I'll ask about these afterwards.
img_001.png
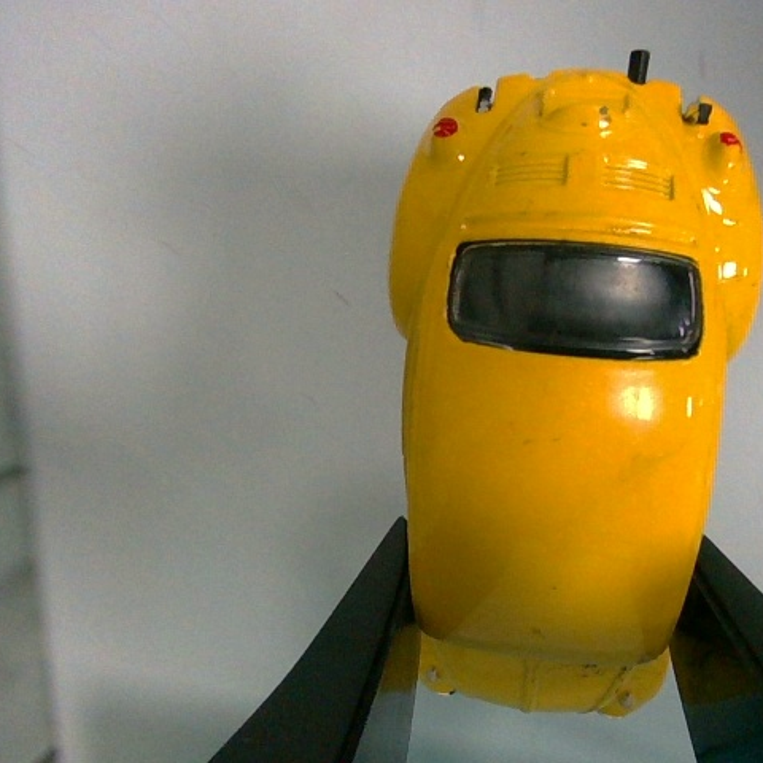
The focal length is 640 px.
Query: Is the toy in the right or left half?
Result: right
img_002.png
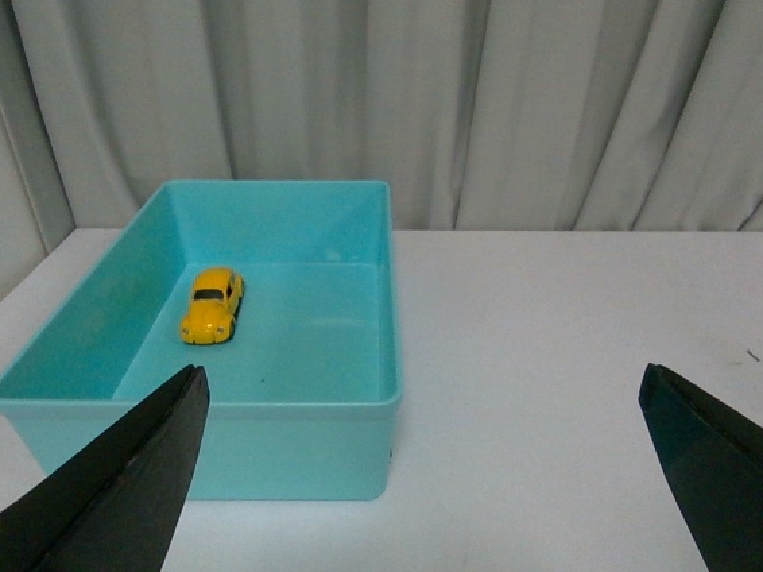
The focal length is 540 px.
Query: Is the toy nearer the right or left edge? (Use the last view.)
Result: left
